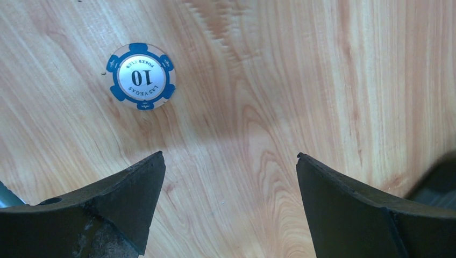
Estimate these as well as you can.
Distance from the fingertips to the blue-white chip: 7.8 cm.
